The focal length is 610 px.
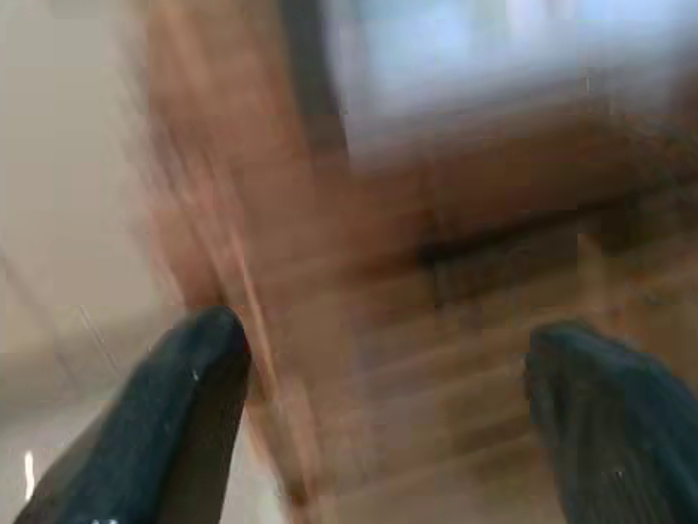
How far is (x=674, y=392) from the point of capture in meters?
0.07

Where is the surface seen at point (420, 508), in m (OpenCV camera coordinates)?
(0.099, 0.342, 0.827)

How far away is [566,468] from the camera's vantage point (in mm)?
85

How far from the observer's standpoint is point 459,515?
845 millimetres

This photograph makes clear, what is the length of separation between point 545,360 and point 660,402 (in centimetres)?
2.6

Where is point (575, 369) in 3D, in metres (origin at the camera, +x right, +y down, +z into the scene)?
(0.031, 0.015, 0.084)

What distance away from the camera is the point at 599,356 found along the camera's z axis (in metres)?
0.08

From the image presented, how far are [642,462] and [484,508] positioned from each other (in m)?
0.85

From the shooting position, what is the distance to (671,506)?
0.201 ft

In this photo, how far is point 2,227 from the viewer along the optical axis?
33.21 inches

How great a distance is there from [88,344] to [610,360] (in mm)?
1085

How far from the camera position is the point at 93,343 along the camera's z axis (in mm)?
1041

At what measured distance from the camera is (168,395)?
69mm

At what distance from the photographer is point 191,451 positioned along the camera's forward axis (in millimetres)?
68

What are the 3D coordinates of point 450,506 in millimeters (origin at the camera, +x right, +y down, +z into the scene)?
(141, 342, 832)
